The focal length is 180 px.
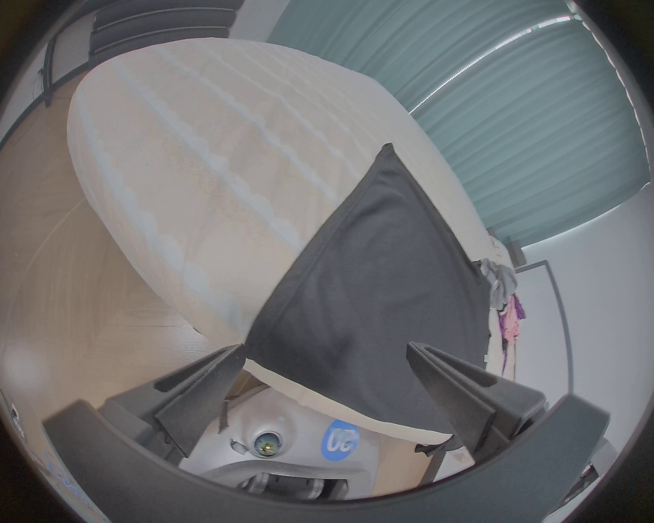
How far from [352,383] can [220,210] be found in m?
0.179

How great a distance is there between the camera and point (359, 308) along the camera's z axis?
6.34 inches

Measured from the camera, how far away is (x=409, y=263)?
0.231m

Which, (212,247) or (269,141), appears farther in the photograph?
(269,141)

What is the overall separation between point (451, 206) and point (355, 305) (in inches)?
23.04

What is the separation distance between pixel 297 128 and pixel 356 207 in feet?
0.432

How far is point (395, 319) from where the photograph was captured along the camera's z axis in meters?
0.184

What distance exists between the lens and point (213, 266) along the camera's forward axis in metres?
0.110

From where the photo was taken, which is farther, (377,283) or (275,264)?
(377,283)

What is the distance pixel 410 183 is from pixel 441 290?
216 millimetres

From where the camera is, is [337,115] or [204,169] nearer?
[204,169]

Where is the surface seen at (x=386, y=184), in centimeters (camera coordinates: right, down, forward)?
(9.8, -12.7, 26.4)

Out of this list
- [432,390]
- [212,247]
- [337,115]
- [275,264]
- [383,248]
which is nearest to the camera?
[432,390]

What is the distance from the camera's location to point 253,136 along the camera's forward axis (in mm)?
153

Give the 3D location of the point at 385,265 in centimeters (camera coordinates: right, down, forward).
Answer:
(6.9, 0.3, 20.0)

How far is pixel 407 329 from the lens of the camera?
7.51 inches

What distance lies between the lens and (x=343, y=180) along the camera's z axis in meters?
0.211

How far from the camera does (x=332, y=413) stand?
0.154 m

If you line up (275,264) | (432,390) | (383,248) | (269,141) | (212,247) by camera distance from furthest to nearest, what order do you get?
(383,248)
(269,141)
(275,264)
(212,247)
(432,390)

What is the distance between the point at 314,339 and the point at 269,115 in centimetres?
25.4

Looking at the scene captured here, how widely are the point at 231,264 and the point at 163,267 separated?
0.168ft

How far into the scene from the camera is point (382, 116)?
17.09 inches

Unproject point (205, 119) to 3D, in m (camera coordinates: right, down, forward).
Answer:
(-0.123, -0.147, 0.127)
